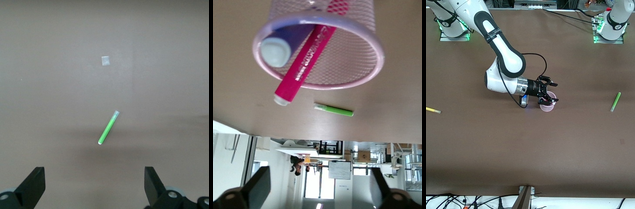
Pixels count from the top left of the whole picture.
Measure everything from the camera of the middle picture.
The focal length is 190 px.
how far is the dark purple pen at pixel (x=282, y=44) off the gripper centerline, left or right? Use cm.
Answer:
2.1 centimeters to the left, roughly.
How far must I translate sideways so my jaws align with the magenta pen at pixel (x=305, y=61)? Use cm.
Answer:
Roughly 1.1 centimeters to the left for the magenta pen at pixel (x=305, y=61).
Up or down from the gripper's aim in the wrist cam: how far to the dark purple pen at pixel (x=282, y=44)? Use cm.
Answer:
Move 10.2 centimeters up.
